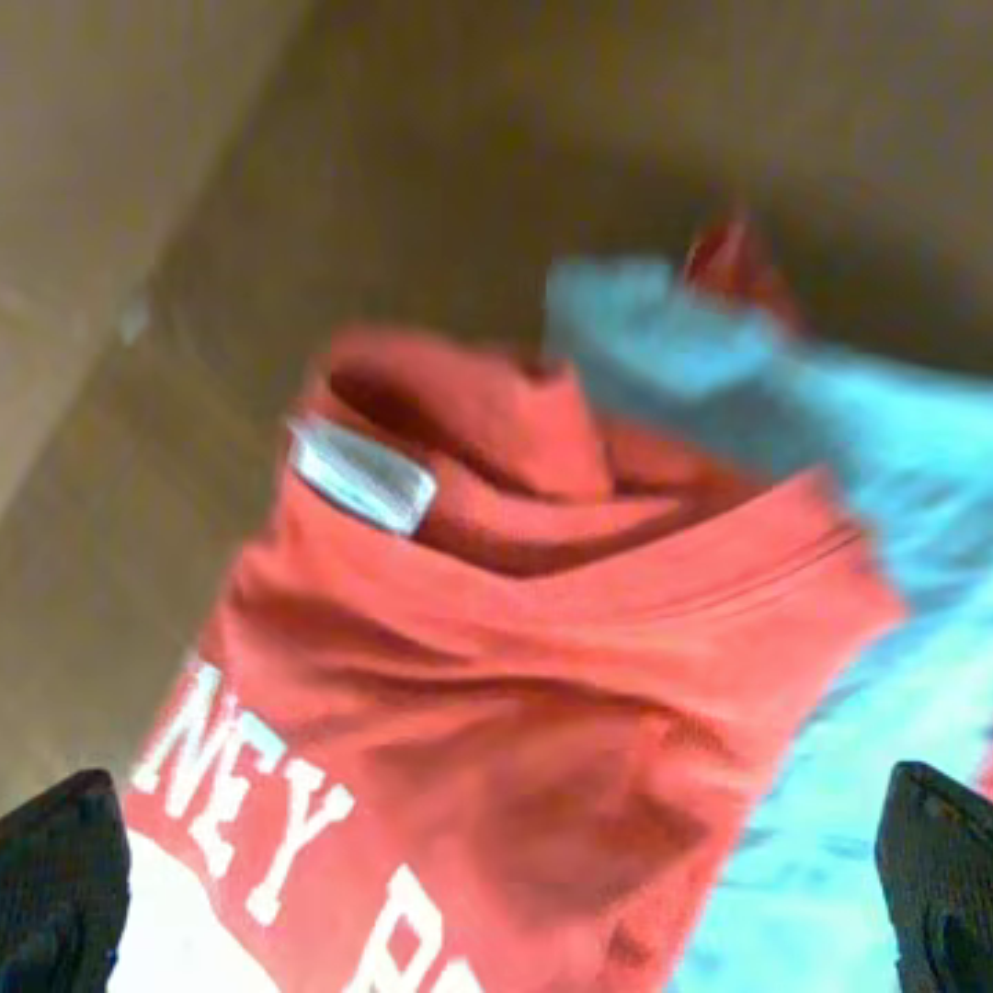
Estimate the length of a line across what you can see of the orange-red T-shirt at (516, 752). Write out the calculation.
Actual span ≈ 17.0 cm
Opposite edges: (213, 613), (726, 849)
Span in the image = √((726 - 213)² + (849 - 613)²) = 565 px
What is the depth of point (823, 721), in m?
0.246
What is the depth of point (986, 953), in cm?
7.8
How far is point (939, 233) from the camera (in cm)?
30.6
